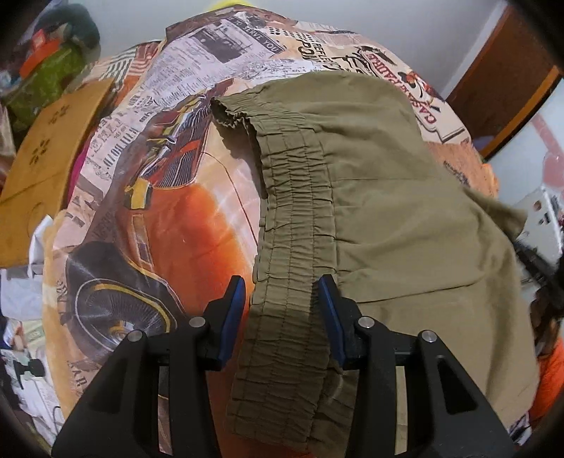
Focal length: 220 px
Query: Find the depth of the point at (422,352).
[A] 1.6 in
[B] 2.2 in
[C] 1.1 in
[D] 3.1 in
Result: B
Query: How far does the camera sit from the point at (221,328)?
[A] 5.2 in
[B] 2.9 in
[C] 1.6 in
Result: B
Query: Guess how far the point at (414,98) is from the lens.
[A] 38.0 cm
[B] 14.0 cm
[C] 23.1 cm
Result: A
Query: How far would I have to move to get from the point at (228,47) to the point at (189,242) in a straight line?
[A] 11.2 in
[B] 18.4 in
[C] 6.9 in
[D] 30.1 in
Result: B
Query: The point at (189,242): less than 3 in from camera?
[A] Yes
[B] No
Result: B
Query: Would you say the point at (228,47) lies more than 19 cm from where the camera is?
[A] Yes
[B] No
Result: A
